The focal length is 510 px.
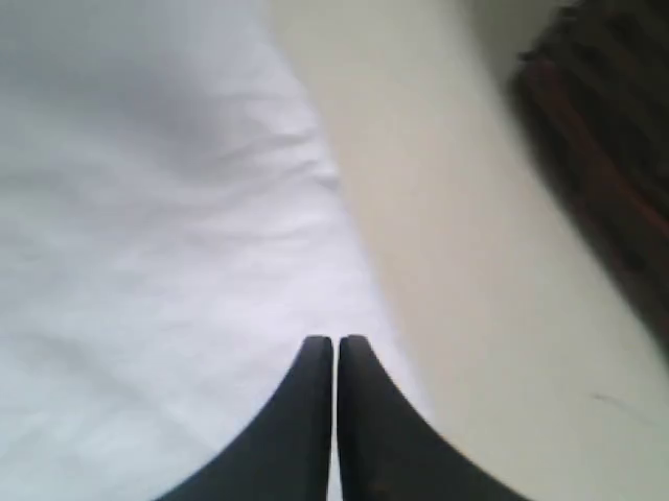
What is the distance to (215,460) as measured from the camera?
0.070 metres

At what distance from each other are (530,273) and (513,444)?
2.46 inches

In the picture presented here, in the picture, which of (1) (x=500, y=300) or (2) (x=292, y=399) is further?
(1) (x=500, y=300)

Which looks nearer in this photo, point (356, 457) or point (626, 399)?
point (356, 457)

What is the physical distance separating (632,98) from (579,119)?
0.024 metres

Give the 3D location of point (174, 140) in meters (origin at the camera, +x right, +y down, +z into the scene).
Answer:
(-0.058, -0.033, 0.190)

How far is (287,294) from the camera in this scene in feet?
0.602

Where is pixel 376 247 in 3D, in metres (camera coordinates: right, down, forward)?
(0.017, 0.007, 0.194)

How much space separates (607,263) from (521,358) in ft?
0.183

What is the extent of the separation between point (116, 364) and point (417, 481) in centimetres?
13.4

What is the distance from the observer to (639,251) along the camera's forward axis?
193mm

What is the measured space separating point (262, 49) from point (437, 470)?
0.588 feet

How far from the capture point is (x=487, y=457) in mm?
180

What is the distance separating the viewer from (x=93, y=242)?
17.7 centimetres

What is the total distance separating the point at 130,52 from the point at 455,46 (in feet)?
0.440

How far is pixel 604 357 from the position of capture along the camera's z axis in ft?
0.644

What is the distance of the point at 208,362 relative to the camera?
0.174 meters

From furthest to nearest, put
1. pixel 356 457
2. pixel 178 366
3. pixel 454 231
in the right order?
pixel 454 231 → pixel 178 366 → pixel 356 457

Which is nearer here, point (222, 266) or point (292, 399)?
point (292, 399)

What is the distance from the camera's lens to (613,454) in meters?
0.187

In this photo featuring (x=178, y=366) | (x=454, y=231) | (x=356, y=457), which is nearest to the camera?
(x=356, y=457)

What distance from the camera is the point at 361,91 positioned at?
0.691ft

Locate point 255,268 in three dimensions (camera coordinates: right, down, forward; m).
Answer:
(-0.028, 0.014, 0.184)
